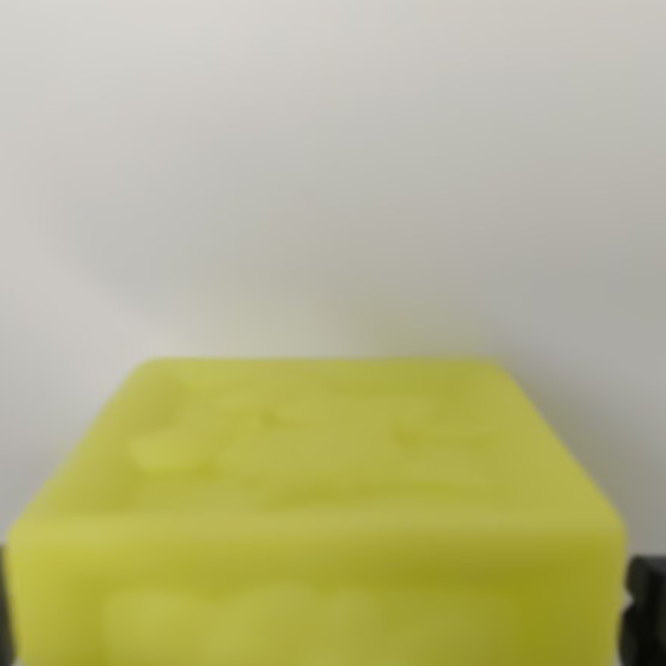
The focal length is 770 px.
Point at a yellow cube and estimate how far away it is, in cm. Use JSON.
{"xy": [315, 520], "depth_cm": 7.1}
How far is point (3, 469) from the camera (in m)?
0.121
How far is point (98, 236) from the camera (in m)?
0.111
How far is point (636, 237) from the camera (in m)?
0.113
